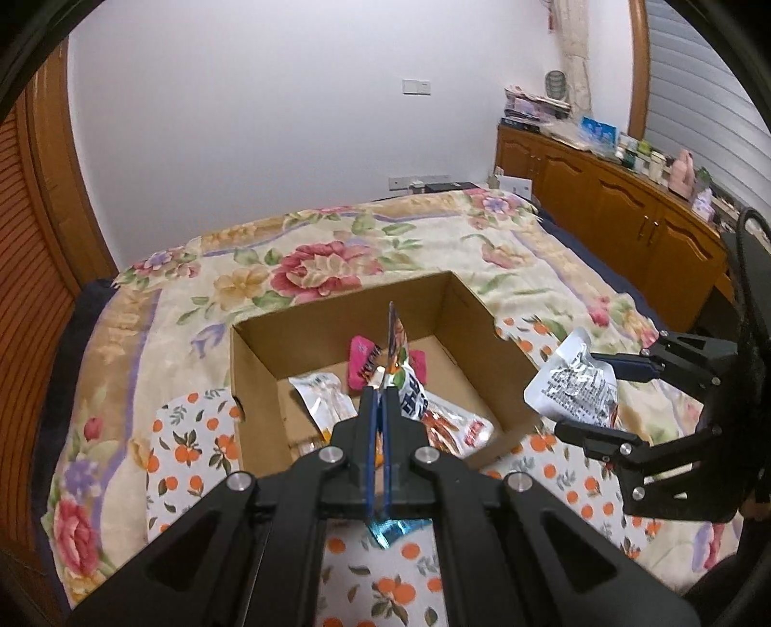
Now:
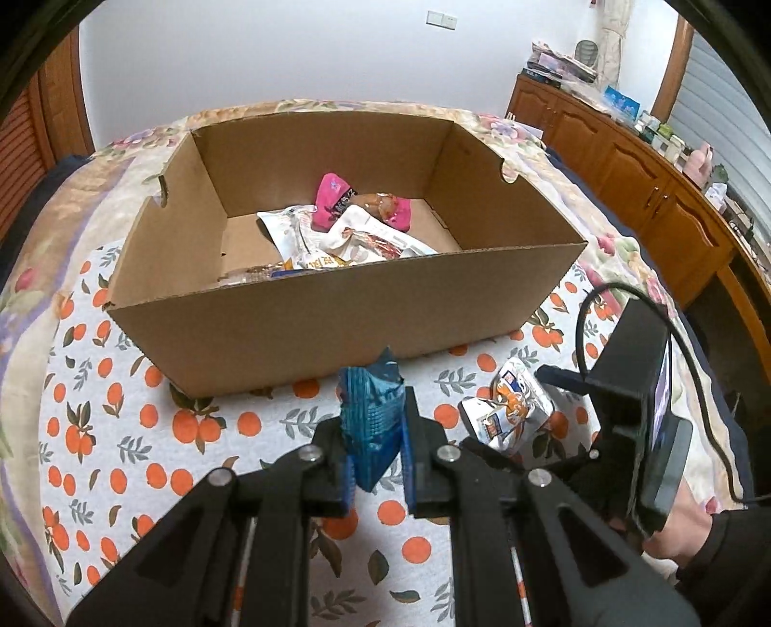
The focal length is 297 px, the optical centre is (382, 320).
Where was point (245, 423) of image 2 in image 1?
[333, 544]
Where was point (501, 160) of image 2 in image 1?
[493, 320]
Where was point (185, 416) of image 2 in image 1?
hidden
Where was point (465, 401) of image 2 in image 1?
hidden
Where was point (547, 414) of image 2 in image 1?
hidden
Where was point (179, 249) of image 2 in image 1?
[263, 443]
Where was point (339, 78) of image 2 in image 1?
[333, 165]
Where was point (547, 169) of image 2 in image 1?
[540, 240]
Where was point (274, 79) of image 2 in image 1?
[271, 174]
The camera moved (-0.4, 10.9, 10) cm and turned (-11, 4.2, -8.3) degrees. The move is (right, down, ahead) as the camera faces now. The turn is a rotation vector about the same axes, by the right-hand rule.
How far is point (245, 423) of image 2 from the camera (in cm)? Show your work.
Match in image 1: (333, 544)
Lens distortion: too large to triangulate
Depth ~ 19.4 cm
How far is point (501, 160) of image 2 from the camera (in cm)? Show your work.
Match in image 1: (493, 320)
Lens distortion: too large to triangulate
Depth ~ 24.8 cm
